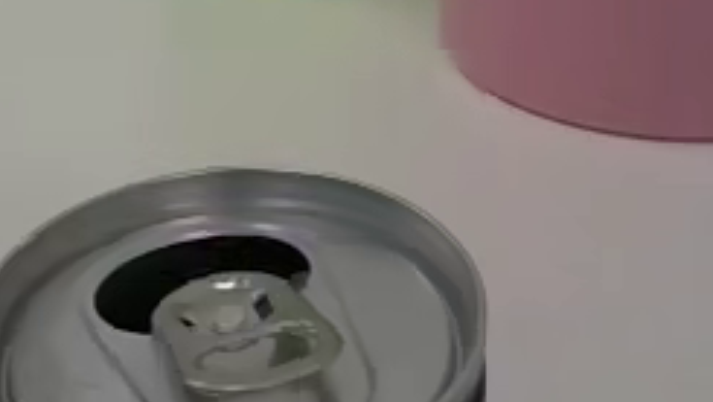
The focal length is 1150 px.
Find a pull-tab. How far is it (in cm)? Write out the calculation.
Location: (210, 336)
Edge pixels: (164, 345), (324, 318)
Size in pixels = sqrt((324 - 164)^2 + (345 - 318)^2) = 162 px
Real size ≈ 1.6 cm
Depth = focal length * real size / size in pixels = 1150 * 1.6 / 162 = 11.4 cm
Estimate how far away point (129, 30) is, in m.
0.427
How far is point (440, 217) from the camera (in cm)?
31.1
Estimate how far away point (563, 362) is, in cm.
25.9
